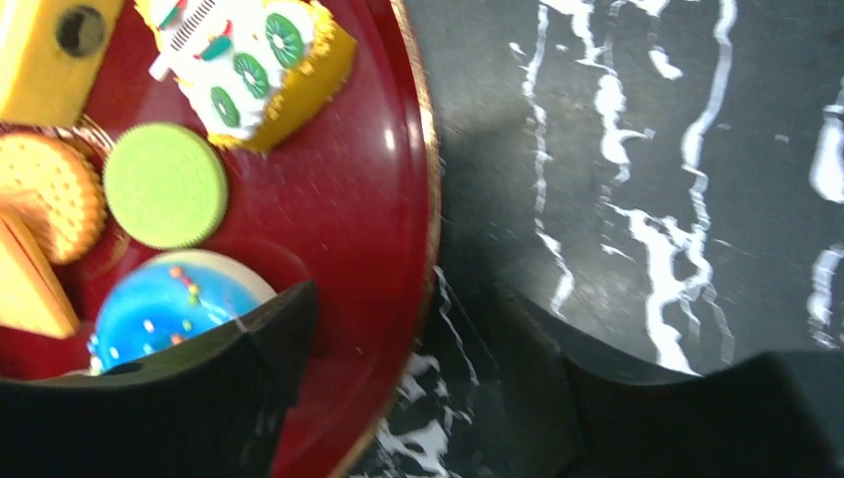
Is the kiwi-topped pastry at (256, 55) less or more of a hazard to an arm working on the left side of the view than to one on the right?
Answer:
more
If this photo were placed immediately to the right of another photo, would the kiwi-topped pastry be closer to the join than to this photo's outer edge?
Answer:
yes
